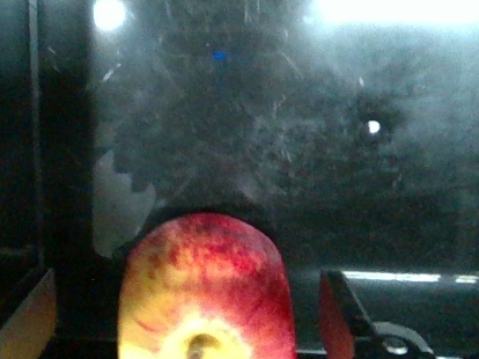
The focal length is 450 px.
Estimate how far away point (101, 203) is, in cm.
20.7
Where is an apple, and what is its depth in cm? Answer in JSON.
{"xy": [205, 328], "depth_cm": 14.1}
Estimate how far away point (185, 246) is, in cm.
16.4
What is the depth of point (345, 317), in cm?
12.0
